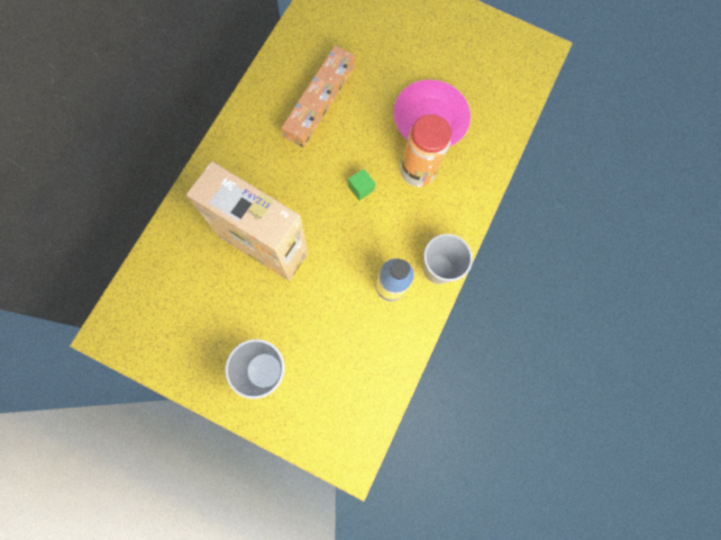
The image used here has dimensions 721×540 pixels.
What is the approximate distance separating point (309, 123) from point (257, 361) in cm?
43.7

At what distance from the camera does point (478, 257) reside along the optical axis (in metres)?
1.708

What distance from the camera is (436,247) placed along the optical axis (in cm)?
85.3

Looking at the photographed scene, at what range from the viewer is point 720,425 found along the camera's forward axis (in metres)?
1.613

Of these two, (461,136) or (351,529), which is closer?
(461,136)

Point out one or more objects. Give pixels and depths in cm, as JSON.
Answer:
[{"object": "cube", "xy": [361, 184], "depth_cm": 87.8}, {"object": "plate", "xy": [433, 103], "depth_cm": 96.0}, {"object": "box", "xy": [250, 220], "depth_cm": 67.7}]

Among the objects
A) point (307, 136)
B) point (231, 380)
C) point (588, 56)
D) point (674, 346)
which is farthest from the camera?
point (588, 56)

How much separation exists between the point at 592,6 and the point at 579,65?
0.286m

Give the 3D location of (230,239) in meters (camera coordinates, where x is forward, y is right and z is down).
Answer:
(0.826, -0.220, -0.051)

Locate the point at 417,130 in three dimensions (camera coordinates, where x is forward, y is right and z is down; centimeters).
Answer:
(78.3, 9.2, -22.3)

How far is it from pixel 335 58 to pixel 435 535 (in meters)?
1.367

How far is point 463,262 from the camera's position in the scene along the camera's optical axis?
2.734 ft

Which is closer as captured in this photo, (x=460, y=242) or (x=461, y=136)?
(x=460, y=242)

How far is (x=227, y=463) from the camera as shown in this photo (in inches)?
44.55

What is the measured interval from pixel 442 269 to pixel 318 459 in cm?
38.8

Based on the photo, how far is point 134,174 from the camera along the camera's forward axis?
109.2 centimetres

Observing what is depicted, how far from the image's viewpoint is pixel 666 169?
1.822 metres

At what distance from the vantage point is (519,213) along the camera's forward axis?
5.753ft
